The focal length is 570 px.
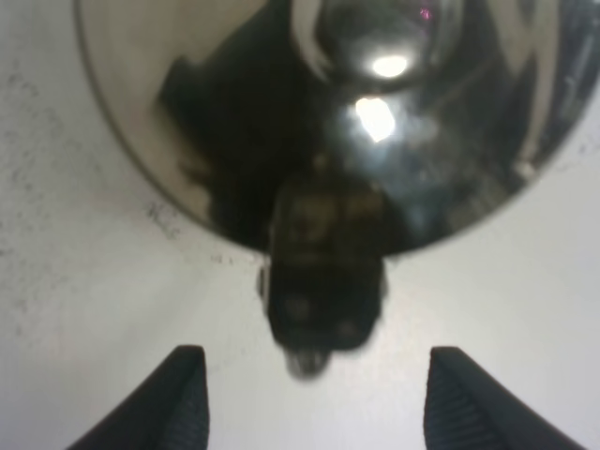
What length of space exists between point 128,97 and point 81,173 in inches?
1.08

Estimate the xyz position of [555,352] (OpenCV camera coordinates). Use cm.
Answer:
(8.5, 4.1, 19.4)

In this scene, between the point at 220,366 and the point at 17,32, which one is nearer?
the point at 17,32

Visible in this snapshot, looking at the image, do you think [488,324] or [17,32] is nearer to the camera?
[17,32]

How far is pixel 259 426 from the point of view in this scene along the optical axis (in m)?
0.197

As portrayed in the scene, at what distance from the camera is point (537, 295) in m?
0.188

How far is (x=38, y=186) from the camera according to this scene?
171 mm

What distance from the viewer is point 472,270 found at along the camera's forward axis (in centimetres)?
18.5

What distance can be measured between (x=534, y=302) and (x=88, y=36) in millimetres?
160

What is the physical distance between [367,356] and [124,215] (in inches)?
3.60

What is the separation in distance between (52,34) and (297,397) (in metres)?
0.135

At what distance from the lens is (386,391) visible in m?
0.195

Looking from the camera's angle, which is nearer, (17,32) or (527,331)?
(17,32)

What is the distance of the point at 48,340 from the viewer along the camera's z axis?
7.26 inches

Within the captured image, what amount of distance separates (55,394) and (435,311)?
12.8cm

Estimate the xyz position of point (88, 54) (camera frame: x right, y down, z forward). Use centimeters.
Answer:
(-6.1, -4.9, 16.2)

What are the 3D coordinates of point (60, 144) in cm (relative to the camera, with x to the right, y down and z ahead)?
(-7.2, -2.5, 16.8)

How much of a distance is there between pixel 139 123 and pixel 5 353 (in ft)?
0.288

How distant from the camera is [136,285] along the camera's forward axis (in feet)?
0.593

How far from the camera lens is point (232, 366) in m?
0.190

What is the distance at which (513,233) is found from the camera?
0.598 feet
